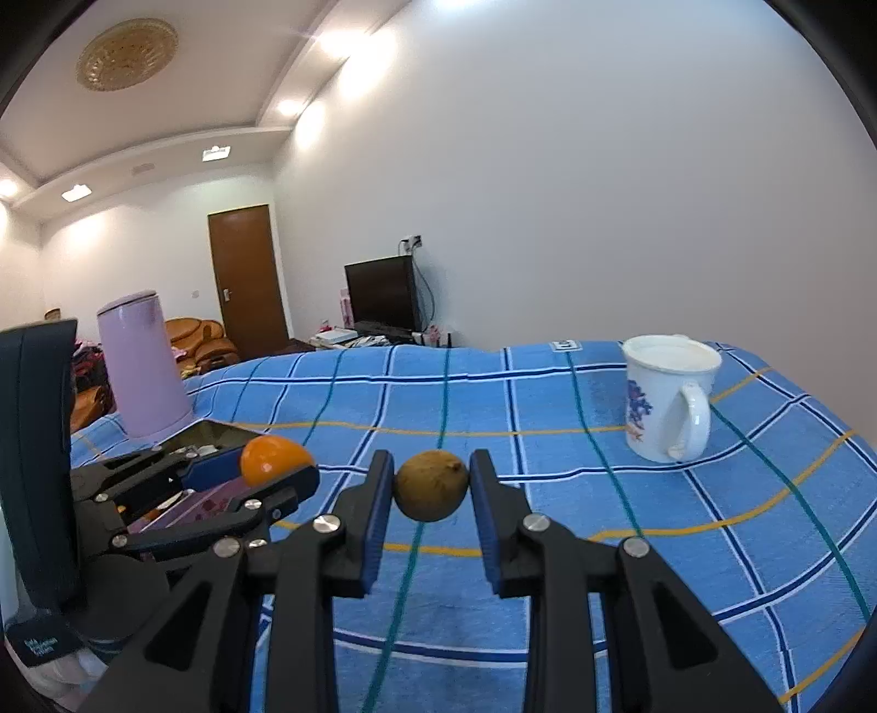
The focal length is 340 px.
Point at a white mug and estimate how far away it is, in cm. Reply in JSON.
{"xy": [671, 372], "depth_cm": 21.2}
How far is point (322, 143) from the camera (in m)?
2.441
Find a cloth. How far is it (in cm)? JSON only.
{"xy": [321, 392], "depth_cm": 43.5}
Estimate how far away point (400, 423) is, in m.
0.378
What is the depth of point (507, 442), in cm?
32.0
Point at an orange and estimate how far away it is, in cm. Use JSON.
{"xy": [269, 456], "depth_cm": 15.6}
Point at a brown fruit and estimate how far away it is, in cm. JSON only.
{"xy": [431, 484], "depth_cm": 11.2}
